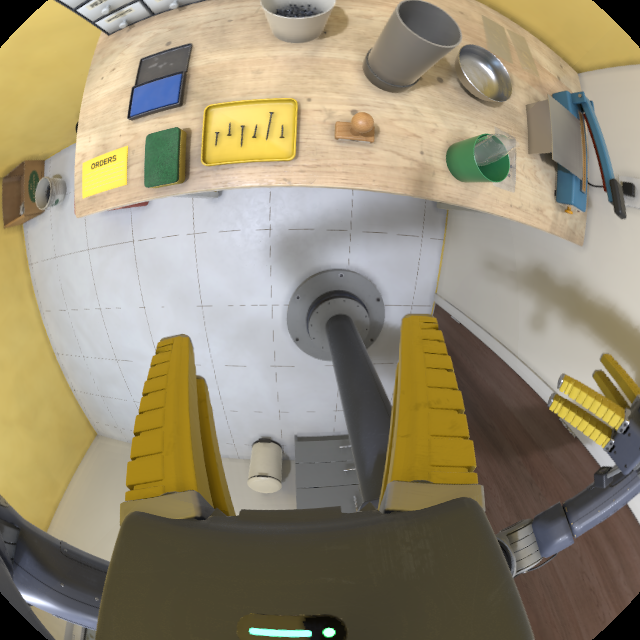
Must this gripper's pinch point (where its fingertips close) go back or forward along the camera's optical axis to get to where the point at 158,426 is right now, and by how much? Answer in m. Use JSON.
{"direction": "back", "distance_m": 0.076}

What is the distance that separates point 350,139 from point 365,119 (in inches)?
2.57

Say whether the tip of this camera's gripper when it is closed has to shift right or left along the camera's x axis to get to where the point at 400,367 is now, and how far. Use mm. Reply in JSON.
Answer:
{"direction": "right", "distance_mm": 46}

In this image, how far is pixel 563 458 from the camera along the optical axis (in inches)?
17.72

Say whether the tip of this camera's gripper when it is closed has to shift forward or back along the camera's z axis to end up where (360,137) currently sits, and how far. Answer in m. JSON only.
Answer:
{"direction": "forward", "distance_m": 0.170}

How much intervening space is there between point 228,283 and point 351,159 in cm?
106.6

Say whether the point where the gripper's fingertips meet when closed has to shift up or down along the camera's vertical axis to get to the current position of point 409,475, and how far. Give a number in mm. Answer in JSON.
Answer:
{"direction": "down", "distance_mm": 18}

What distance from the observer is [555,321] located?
57.1 centimetres

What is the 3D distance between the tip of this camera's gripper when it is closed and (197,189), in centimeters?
35.8

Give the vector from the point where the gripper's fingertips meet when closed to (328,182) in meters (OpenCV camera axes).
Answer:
(0.027, -0.238, 0.214)

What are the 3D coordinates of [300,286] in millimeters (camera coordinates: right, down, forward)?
(-98, -169, 1264)

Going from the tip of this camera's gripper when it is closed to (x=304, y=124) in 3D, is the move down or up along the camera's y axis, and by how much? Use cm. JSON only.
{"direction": "up", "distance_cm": 32.7}

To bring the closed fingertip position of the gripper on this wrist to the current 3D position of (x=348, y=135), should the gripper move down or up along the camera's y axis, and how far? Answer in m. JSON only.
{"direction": "up", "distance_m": 0.302}

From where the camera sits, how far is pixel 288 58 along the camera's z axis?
0.832 feet

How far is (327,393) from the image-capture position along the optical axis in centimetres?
163.3

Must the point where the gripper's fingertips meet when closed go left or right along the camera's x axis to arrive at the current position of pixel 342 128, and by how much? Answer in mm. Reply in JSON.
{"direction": "right", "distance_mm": 47}

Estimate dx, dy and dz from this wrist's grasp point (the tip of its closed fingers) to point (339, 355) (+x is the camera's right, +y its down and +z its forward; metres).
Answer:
(0.087, 0.112, 0.802)

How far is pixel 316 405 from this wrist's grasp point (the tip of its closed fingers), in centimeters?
162.9

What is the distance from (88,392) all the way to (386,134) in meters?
2.638

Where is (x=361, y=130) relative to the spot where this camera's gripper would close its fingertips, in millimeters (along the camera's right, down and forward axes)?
(69, -276, 126)
